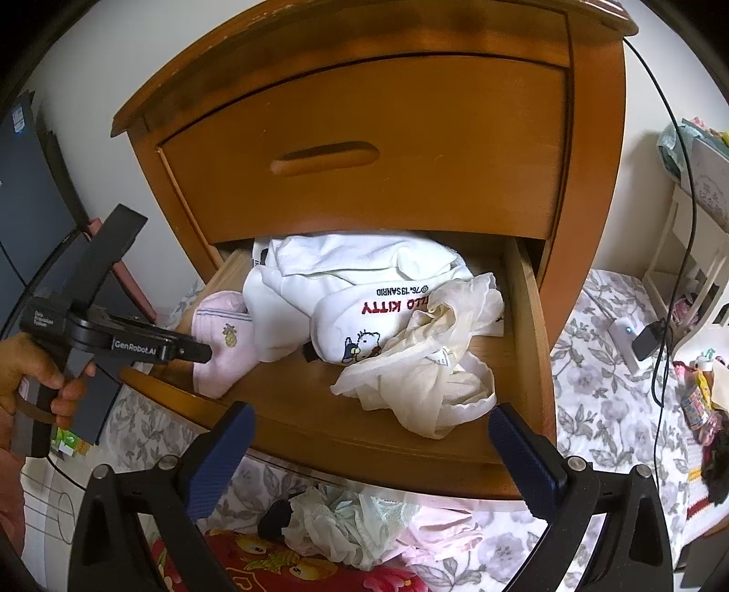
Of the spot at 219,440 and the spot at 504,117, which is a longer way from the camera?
spot at 504,117
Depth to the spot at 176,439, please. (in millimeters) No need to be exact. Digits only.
420
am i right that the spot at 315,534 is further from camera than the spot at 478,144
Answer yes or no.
Yes.
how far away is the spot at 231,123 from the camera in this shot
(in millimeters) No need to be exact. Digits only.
178
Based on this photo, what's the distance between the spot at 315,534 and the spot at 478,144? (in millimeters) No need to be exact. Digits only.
373
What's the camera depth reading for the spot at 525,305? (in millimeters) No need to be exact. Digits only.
223
